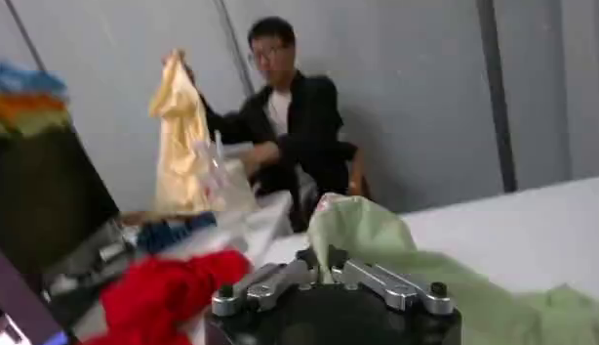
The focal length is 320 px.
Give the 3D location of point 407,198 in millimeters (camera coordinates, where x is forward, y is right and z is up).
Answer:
(1878, 632, -155)

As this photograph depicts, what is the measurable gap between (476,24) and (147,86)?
6.074 ft

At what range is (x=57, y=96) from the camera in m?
0.758

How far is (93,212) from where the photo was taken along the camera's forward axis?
82.0cm

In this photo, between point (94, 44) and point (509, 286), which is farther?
point (94, 44)

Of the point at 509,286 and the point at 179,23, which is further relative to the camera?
the point at 179,23

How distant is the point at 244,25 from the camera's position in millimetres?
1766

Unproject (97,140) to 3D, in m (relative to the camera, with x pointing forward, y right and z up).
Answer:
(2.156, -1.356, 0.215)

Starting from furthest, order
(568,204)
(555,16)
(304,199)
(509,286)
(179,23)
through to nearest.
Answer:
(179,23)
(555,16)
(304,199)
(568,204)
(509,286)

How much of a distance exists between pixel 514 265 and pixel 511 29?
5.206 feet

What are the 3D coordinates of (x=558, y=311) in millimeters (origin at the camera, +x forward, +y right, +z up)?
(295, 242, -130)

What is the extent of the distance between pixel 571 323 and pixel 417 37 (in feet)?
5.298

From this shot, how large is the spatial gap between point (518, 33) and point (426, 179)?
829mm

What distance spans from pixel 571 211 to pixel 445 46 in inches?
54.73

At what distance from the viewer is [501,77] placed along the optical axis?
1.596 m

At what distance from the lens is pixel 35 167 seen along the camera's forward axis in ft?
2.237

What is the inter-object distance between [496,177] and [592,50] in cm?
69.6

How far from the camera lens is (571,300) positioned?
0.303 m

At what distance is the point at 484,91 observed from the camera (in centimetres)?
163.6

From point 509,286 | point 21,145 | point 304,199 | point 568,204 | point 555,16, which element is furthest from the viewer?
point 555,16

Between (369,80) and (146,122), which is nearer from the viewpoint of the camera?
(369,80)

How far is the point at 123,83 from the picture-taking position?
200.0 cm

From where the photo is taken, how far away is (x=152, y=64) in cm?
192.7
